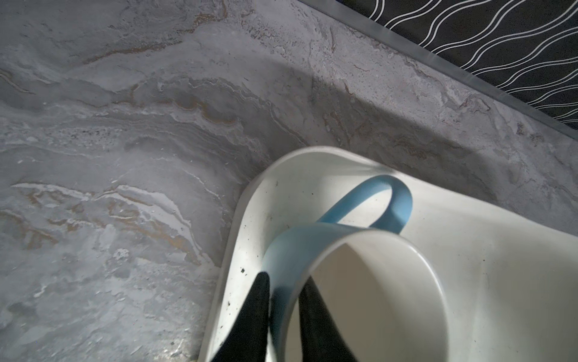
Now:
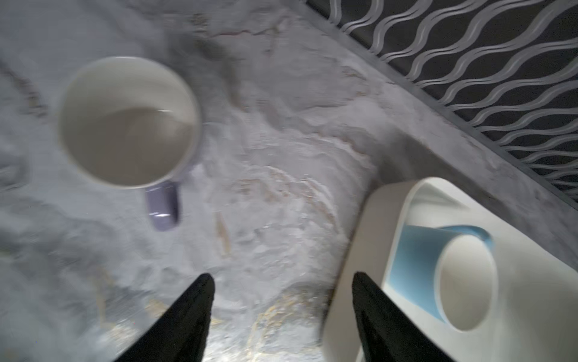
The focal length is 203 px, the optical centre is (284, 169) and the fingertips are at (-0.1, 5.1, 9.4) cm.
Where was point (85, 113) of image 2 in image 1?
out of view
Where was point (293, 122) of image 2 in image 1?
[66, 91]
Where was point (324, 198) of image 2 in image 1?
[161, 213]
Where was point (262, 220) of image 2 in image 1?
[27, 284]
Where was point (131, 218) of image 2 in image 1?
out of view
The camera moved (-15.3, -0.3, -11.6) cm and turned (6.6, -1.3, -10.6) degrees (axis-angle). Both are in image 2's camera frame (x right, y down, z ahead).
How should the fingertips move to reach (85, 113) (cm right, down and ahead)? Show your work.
Match in image 1: out of view, so can't triangulate
Estimated depth ≈ 14.9 cm
Right of the camera ≈ -14.7 cm
Down from the camera ≈ -3.8 cm
From the fingertips = (right, down, depth) − fingertips = (-14.7, -3.8, 14.9) − (-0.1, 5.1, 9.4) = (-14.6, -8.9, 5.5) cm
Between the fingers? no
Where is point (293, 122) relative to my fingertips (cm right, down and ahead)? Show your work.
Match in image 1: (66, 91)
Lens distortion: small
With the camera's turn undone = (66, 91) rotated by (-6.6, 1.3, 10.6) degrees = (100, 83)
Parallax in x = 100 − 293 = -193 px
Pixels from centre = 100 − 284 = -184 px
Depth = (focal length × move right − pixels from centre × move ahead) / parallax = (203 × (-15.3) − (-184) × (-11.6)) / (-193) = (-3105.9 − 2134.4) / (-193) = -5240.3 / (-193) = 27.2 cm
Right of the camera ≈ 1.2 cm
Down from the camera ≈ -5.9 cm
From the fingertips = (right, down, depth) − fingertips = (1.2, -5.9, 27.2) − (-0.1, 5.1, 9.4) = (1.3, -11.0, 17.8) cm
Between the fingers? no
